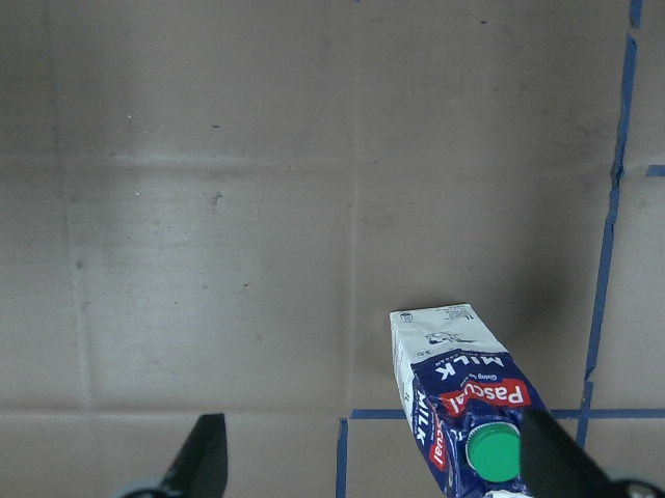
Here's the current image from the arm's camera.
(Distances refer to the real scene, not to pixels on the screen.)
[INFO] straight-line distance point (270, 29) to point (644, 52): 31.7cm
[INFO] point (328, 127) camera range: 41.1cm
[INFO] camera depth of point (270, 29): 39.4cm
